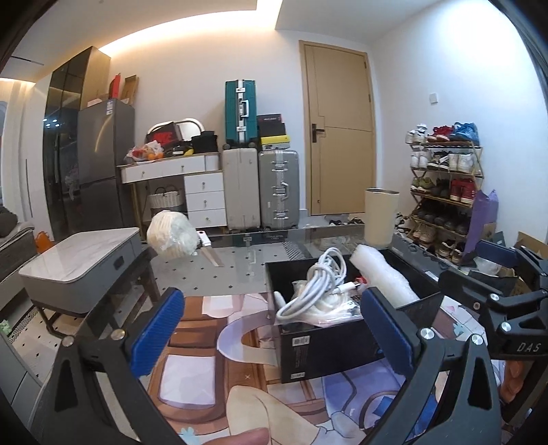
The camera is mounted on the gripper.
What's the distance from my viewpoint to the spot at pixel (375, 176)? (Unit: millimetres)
The spot at pixel (375, 176) sits about 2350 millimetres away.
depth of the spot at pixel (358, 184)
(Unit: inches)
Roughly 93.3 inches from the viewpoint.
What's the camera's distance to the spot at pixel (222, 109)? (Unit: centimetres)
190.6 centimetres from the camera.
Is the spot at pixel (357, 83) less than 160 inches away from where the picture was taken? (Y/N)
Y
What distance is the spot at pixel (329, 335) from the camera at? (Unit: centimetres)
I'd estimate 14.0 centimetres.
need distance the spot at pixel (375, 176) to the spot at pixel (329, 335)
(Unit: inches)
~103.5 inches
